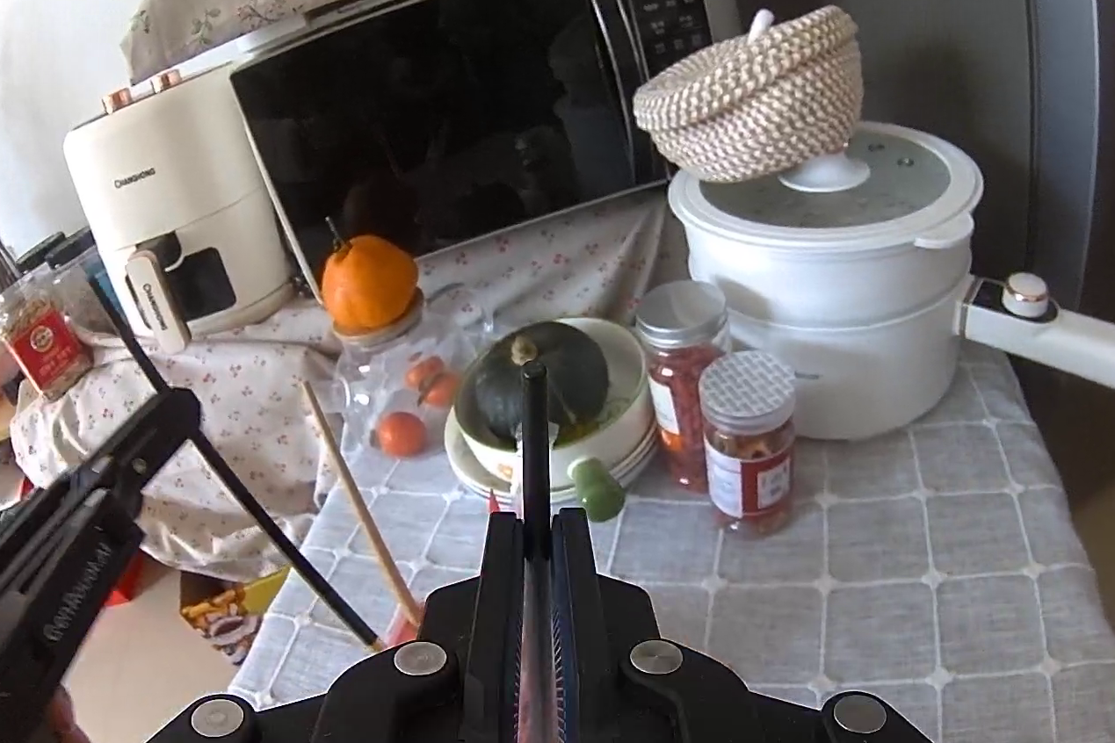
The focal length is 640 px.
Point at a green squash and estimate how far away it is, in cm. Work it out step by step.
Position in the image: (571, 358)
Opposite edges: (476, 413), (604, 355)
Apparent size = sqrt((604 - 476)^2 + (413 - 355)^2) = 141 px
Physical size: about 10.2 cm
Depth = focal length * physical size / apparent size = 640 * 10.2 / 141 = 46.3 cm
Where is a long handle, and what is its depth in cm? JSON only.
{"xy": [1079, 350], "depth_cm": 31.5}
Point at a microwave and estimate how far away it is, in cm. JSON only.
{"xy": [435, 112], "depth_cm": 56.4}
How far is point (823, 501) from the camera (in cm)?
41.4
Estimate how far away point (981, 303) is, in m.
0.37
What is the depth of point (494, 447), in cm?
44.7
